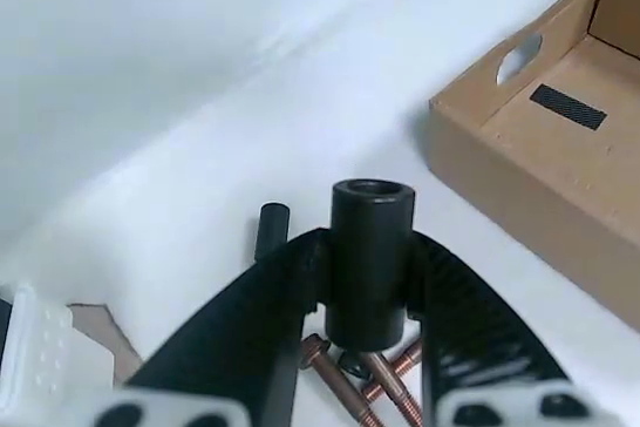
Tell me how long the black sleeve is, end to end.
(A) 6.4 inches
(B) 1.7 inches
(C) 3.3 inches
B
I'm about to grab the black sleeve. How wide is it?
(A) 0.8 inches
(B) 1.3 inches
A
